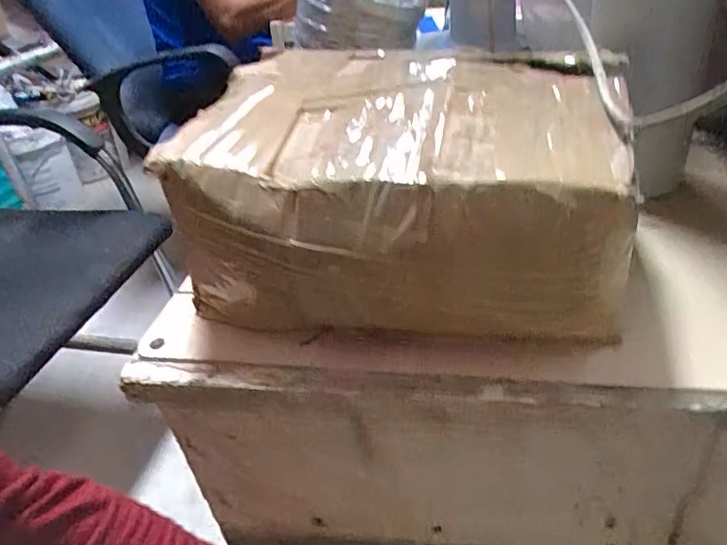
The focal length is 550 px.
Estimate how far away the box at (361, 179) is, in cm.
30.7
